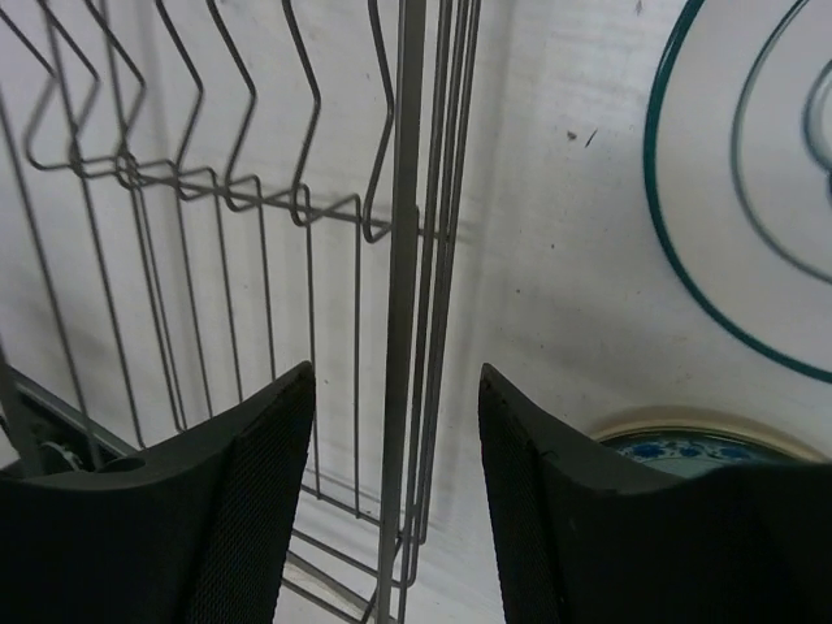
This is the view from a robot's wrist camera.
Q: What's the distance from my viewpoint to the white plate at (744,221)? Roughly is fine.
A: 189 mm
Q: In which lateral direction, left or right, does the white plate at (744,221) sit relative to the gripper?
A: right
